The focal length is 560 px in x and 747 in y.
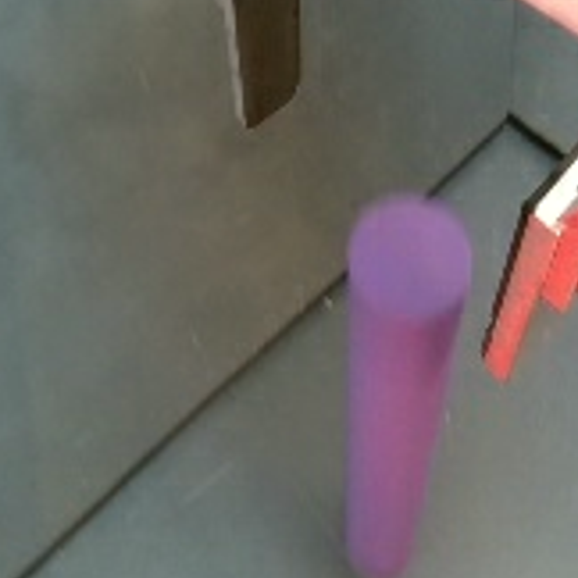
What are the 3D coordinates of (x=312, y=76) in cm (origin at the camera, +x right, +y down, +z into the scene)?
(1.4, -9.0, 32.0)

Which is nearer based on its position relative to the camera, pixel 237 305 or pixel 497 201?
pixel 237 305

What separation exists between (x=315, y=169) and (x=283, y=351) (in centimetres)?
8.0

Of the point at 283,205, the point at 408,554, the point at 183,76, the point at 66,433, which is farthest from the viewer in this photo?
the point at 283,205

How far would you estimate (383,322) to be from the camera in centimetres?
14.0

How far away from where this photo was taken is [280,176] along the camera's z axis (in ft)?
1.02

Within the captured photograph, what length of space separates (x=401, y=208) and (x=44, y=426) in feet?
0.62

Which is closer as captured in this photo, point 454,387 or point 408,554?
point 408,554

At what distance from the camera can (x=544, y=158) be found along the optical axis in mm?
379

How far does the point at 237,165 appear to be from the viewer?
0.30 m

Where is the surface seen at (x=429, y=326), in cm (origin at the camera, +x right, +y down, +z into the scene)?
(3.5, 0.7, 13.7)

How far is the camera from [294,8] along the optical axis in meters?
0.14

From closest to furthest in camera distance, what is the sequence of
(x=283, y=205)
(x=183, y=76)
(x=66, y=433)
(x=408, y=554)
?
(x=408, y=554) → (x=66, y=433) → (x=183, y=76) → (x=283, y=205)

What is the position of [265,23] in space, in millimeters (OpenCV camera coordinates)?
(-5, -47, 135)

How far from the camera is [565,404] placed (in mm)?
286

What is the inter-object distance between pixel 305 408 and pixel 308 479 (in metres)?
0.03

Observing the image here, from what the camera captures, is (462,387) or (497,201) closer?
(462,387)

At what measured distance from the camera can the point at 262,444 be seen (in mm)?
289

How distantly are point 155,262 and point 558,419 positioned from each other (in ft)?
0.71

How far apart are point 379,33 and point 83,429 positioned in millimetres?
235

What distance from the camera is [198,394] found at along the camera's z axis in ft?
0.96

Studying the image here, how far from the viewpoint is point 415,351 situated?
142mm

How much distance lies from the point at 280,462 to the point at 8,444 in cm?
12.3
